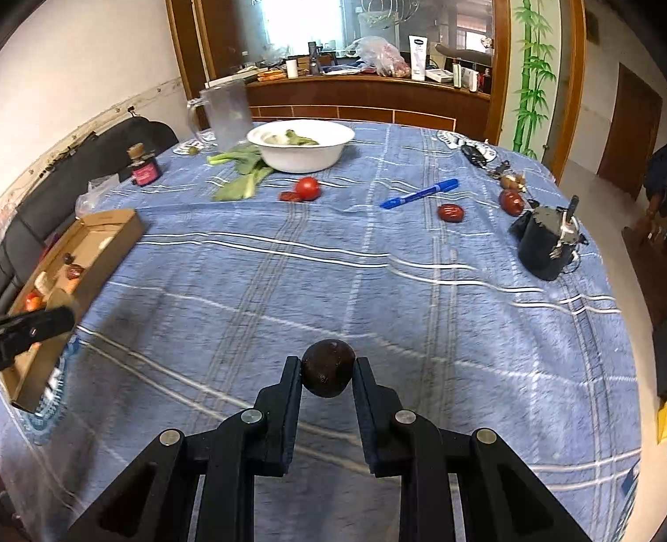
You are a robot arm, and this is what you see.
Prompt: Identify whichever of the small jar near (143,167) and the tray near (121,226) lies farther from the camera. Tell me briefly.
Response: Looks like the small jar.

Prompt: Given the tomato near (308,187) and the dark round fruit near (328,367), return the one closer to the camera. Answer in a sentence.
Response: I'd say the dark round fruit.

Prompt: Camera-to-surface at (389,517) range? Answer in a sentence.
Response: The depth is 10.2 cm.

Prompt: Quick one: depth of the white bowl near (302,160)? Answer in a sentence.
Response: I'd estimate 33.7 cm.

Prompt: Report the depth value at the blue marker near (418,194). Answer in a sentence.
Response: It's 31.1 cm away.

